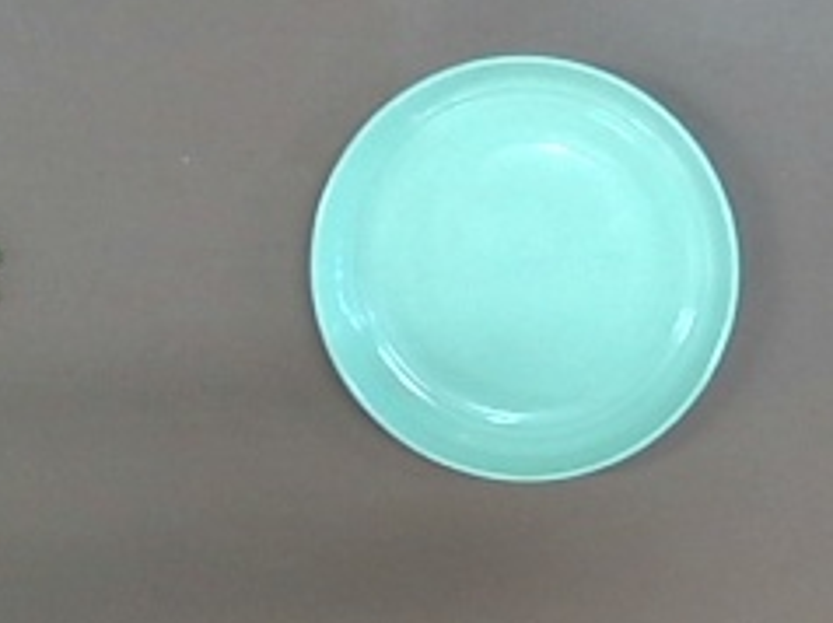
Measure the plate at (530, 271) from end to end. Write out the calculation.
Physical size: about 19.8 cm
Opposite edges: (525, 57), (525, 481)
Size in pixels = 481 - 57 = 424 px
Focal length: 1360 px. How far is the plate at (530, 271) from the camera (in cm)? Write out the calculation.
Depth = focal length * physical size / size in pixels = 1360 * 19.8 / 424 = 63.5 cm
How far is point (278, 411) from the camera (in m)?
0.670
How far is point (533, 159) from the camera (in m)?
0.640
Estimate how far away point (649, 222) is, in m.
0.643
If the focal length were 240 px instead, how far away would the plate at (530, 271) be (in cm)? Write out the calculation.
Depth = focal length * physical size / size in pixels = 240 * 19.8 / 424 = 11.2 cm
